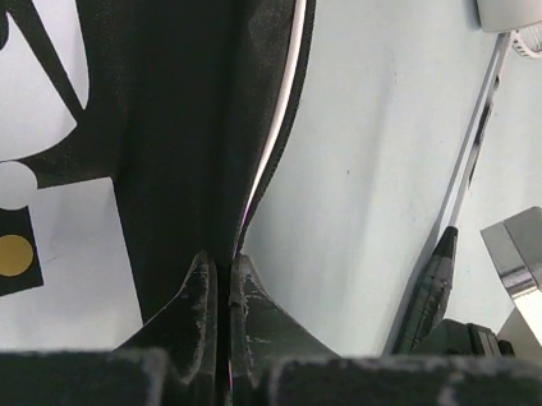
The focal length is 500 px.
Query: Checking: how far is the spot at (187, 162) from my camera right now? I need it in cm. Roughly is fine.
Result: 19 cm or so.
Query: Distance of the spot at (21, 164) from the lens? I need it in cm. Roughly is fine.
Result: Roughly 17 cm.
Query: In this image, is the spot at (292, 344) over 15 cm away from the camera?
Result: no
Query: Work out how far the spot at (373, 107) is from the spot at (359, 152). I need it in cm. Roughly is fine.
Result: 3 cm
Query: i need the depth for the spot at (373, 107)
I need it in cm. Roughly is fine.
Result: Approximately 35 cm.
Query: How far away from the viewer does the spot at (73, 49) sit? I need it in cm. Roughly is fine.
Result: The depth is 19 cm.
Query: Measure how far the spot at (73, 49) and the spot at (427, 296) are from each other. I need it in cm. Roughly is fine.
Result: Around 31 cm.
